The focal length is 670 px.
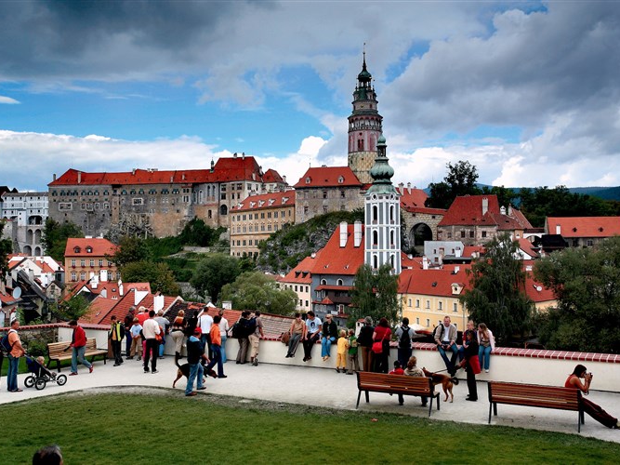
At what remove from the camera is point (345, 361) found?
1314 centimetres

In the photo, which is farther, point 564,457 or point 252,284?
point 252,284

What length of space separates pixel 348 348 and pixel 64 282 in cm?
6513

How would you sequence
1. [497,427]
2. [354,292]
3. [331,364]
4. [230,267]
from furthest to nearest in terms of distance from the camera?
[230,267] > [354,292] > [331,364] > [497,427]

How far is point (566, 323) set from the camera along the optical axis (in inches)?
1455

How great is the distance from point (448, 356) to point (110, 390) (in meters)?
6.11

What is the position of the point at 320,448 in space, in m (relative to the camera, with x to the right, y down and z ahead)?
(0.12, 2.58, 8.00)

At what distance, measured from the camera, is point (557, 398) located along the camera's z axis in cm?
894

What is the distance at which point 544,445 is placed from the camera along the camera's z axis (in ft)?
26.7

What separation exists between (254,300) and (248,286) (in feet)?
9.21

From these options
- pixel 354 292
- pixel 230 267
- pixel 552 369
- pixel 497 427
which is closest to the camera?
pixel 497 427

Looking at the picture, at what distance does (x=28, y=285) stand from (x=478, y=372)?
2017 inches

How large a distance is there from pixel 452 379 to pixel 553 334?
27.5m

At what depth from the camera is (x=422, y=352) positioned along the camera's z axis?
40.7 ft

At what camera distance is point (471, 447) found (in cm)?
798

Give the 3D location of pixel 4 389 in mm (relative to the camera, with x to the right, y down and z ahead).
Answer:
(-5724, 2932, 12426)

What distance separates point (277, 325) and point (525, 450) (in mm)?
14456

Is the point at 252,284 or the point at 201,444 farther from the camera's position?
the point at 252,284

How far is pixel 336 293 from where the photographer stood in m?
68.6

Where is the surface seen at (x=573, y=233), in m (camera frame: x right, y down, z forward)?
(31.33, 0.17, 80.57)

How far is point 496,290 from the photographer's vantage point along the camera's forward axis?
42136 millimetres

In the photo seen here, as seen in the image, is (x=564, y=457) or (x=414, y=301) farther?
(x=414, y=301)

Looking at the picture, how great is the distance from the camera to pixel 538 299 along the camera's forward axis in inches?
2014
